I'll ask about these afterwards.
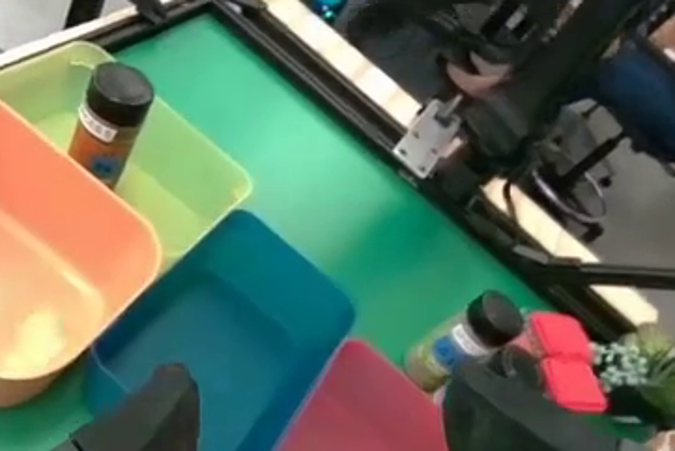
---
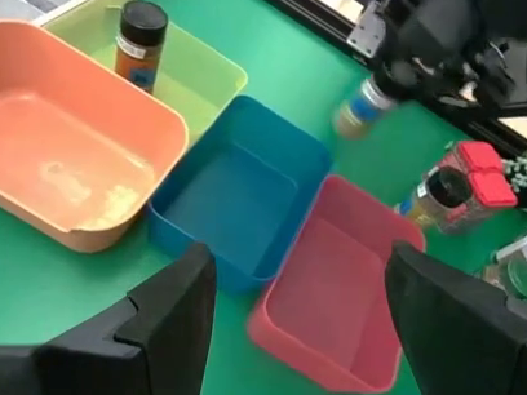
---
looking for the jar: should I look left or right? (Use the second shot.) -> left
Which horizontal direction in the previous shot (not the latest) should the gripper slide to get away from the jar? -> right
